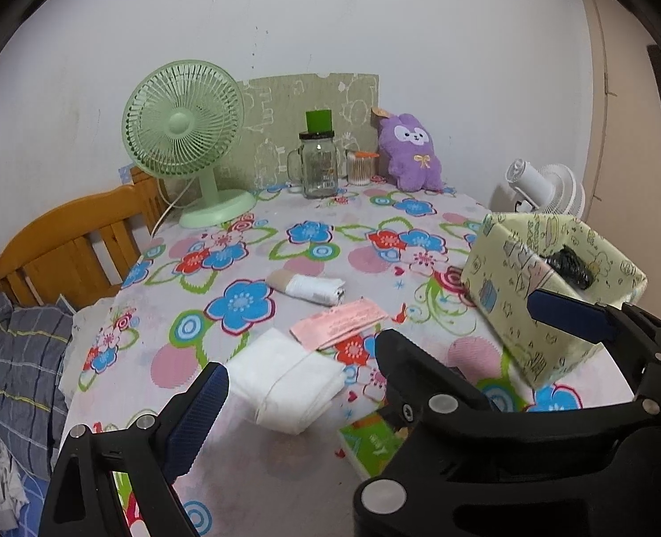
- true distance the spot at pixel (375,141) to the spot at pixel (197,398): 0.712 m.
- true distance the spot at pixel (267,66) to the spot at pixel (261,371): 0.637 m.
- true distance the spot at pixel (392,409) to the spot at pixel (547,292): 0.126 m.
- nearest pick (the spot at pixel (375,141), the spot at pixel (267,66)): The spot at pixel (267,66).
